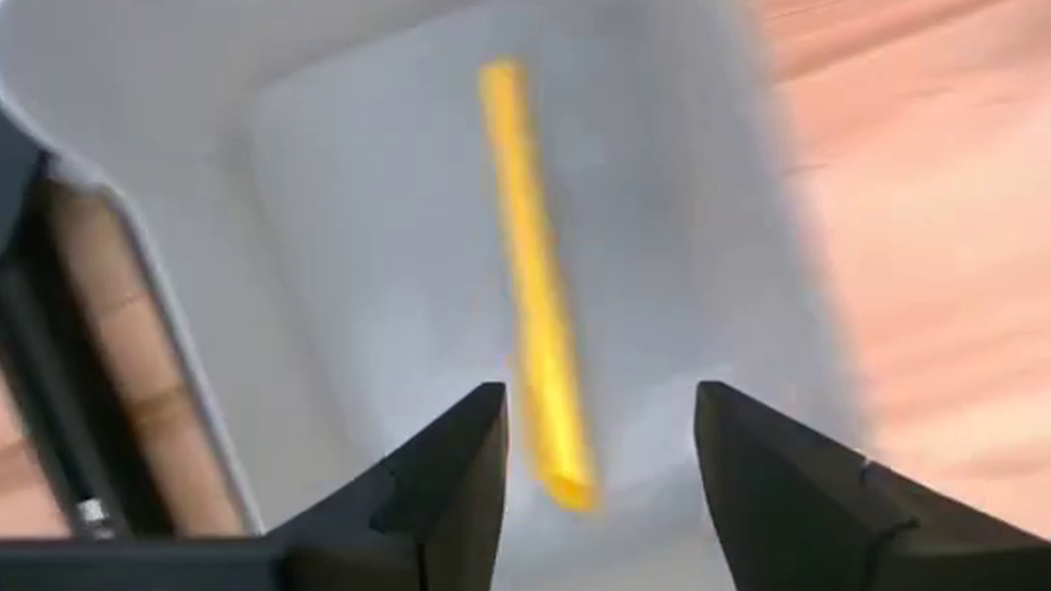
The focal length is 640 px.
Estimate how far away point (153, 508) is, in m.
0.207
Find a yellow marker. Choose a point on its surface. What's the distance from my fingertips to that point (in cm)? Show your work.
Where the fingertips would meet: pixel (607, 416), depth ≈ 11.0 cm
Yellow marker: pixel (534, 346), depth ≈ 19.6 cm
Forward = object depth − fingertip depth = 19.6 − 11.0 = 8.6 cm
Right of the fingertips ≈ -1.4 cm
Down from the fingertips ≈ -0.6 cm
Straight-line distance = √(forward² + right² + down²) = √(8.6² + (-1.4)² + (-0.6)²) = 8.7 cm
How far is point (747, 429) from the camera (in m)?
0.085
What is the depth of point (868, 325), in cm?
19.1
